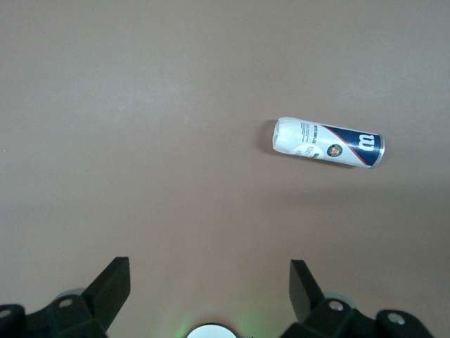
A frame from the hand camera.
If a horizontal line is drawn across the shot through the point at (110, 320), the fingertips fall above it.
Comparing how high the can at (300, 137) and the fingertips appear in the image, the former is higher.
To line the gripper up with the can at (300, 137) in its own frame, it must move 3.8 in up.
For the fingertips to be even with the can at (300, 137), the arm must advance 15.1 in.
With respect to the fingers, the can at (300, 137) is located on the right.
